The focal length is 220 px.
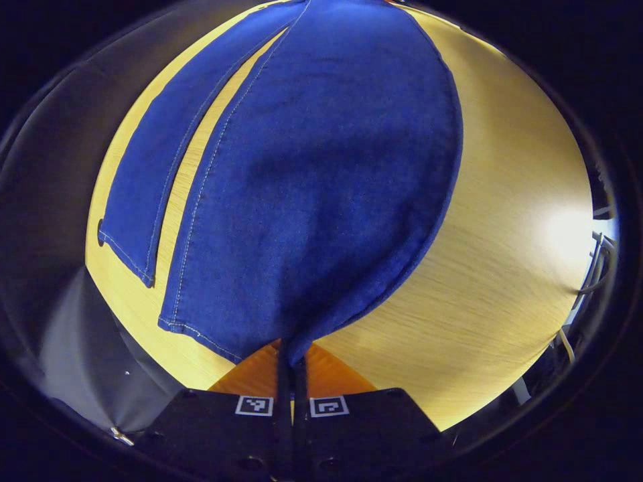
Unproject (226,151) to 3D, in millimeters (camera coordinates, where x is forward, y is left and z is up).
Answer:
(140, 71, 79)

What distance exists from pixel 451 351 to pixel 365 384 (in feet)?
0.254

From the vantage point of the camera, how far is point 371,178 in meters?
0.114

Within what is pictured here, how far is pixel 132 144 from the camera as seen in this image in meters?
0.181

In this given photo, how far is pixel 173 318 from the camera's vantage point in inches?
6.14

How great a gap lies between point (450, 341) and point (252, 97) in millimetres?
252

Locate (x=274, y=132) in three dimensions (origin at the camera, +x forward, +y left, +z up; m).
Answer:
(0.128, 0.030, 0.085)

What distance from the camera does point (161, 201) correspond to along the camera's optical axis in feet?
0.542

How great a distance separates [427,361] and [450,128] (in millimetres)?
167

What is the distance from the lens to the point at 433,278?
10.9cm

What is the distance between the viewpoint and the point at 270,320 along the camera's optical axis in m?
0.129

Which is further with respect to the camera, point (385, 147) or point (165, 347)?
point (165, 347)

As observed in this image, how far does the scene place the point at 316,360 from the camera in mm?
95

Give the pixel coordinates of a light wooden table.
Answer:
[503,221]

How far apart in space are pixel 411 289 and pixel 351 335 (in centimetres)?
4.8

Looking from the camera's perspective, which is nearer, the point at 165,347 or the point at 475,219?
the point at 475,219

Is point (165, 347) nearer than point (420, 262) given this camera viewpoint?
No

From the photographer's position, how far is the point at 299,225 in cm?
12.4
